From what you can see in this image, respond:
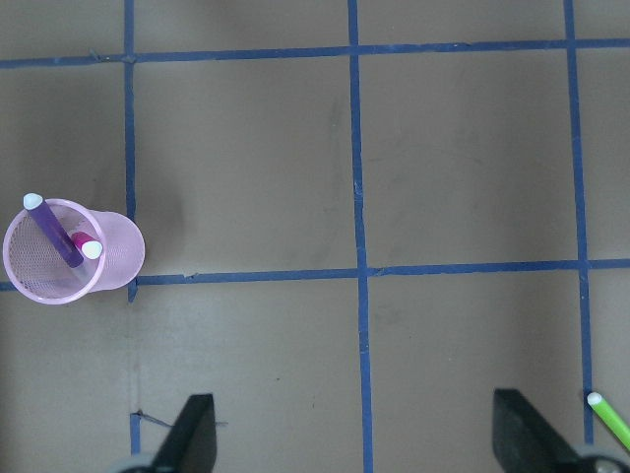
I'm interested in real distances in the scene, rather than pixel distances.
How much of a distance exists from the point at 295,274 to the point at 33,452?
0.339 m

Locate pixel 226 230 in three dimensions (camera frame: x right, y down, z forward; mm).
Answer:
(-97, -7, 493)

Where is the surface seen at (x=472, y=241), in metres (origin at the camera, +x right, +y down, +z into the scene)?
(0.168, 0.006, 0.494)

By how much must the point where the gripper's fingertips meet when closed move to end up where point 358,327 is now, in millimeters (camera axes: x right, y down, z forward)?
(33, 40, 331)

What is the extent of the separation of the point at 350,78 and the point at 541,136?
0.217 m

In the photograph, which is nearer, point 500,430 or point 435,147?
point 500,430

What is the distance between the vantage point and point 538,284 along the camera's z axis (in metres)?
0.494

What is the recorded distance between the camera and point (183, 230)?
493 mm

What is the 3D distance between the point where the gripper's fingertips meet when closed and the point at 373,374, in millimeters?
346

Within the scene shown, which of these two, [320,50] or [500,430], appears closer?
[500,430]

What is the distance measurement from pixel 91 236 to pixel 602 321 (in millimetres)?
552

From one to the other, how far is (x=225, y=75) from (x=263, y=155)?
0.096 m

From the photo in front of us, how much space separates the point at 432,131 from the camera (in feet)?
1.629

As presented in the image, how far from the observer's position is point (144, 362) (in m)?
0.489

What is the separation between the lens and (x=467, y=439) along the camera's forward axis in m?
0.490

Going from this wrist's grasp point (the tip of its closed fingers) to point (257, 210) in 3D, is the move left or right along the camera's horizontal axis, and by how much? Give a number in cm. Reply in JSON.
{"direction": "left", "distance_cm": 7.6}

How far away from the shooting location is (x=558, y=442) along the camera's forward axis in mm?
112

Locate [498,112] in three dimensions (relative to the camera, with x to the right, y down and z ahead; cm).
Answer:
(19.7, -13.4, 49.7)

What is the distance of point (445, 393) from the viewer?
491 millimetres

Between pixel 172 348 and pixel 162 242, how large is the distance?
0.372 feet

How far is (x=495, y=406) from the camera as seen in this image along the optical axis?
141 mm

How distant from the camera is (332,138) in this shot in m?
0.496

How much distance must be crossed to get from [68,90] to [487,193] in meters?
0.468

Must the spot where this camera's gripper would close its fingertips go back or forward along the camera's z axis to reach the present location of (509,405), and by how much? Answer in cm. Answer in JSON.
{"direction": "back", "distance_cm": 2.7}

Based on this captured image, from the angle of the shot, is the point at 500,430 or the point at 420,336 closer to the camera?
the point at 500,430
